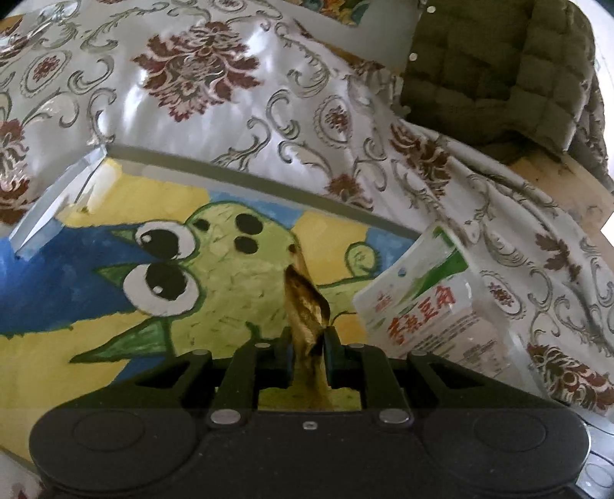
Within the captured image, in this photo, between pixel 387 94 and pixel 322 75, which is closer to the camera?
pixel 322 75

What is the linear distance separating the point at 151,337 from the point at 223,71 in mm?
306

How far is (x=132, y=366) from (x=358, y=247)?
0.219 m

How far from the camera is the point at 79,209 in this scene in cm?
17.6

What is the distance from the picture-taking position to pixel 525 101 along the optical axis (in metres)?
0.339

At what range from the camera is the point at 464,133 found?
474 mm

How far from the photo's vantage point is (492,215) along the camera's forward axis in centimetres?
37.1

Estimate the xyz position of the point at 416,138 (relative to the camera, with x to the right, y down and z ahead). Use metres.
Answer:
(0.195, -0.230, 0.464)

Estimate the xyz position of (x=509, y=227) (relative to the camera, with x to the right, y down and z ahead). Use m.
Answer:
(0.296, -0.056, 0.352)

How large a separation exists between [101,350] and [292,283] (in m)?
0.124

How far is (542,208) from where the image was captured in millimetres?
343

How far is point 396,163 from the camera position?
1.207ft

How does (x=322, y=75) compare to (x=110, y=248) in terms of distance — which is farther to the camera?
(x=322, y=75)

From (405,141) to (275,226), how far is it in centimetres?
31.9

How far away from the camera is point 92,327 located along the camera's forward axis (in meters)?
0.138

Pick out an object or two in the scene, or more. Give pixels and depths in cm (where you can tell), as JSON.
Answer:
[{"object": "olive quilted jacket", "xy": [499, 69], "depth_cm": 37.6}, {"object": "glossy floral tablecloth", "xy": [230, 88], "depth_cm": 28.2}, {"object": "crumpled gold snack wrapper", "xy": [302, 303], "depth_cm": 15.2}, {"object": "wooden board", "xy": [556, 180]}, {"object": "clear tray", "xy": [230, 172]}]

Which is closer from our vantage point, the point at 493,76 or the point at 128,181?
the point at 128,181

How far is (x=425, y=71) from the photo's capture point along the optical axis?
1.621ft
